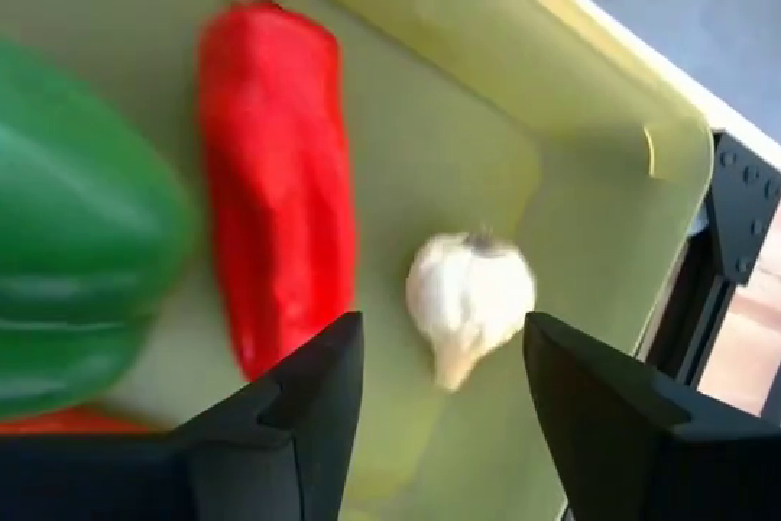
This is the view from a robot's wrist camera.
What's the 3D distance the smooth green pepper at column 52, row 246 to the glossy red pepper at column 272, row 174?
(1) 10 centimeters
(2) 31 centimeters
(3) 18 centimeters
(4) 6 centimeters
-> 4
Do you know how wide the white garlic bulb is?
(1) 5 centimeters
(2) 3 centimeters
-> 1
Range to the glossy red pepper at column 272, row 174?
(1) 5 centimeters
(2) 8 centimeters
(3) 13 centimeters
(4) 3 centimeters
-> 3
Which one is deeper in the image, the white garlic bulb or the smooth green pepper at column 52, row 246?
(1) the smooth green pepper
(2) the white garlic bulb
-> 2
